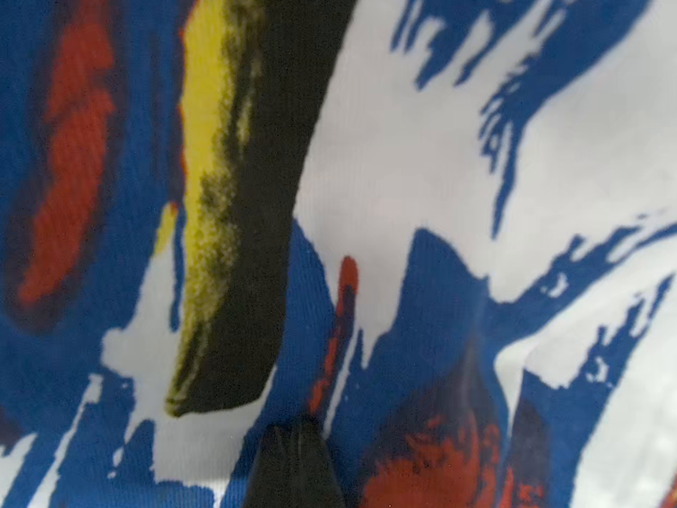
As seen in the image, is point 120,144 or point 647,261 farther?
point 647,261

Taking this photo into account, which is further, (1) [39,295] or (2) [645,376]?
(2) [645,376]

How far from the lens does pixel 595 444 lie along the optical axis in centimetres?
12.0

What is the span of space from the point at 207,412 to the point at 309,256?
0.144 ft

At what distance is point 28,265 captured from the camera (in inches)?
2.58

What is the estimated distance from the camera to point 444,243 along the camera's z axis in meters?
0.088

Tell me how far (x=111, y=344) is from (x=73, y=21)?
6.0cm

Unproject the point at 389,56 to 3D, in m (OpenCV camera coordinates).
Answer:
(0.009, -0.035, 0.069)

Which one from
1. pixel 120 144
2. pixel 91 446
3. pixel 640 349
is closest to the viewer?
pixel 120 144

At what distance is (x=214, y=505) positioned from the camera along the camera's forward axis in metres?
0.095

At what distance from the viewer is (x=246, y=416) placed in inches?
3.59

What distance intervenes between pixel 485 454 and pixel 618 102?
0.087 metres

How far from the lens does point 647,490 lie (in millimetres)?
128

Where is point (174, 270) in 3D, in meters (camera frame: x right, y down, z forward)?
(-0.036, 0.003, 0.075)

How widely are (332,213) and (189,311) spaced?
38mm

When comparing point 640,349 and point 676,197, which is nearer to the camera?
point 676,197

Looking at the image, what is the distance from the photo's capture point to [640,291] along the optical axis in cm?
10.3

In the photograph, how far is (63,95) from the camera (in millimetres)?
56

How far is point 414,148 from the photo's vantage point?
0.254ft

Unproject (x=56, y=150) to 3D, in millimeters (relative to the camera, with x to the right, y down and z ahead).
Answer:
(-51, -17, 58)

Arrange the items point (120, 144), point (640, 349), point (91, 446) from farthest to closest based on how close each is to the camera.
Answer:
1. point (640, 349)
2. point (91, 446)
3. point (120, 144)
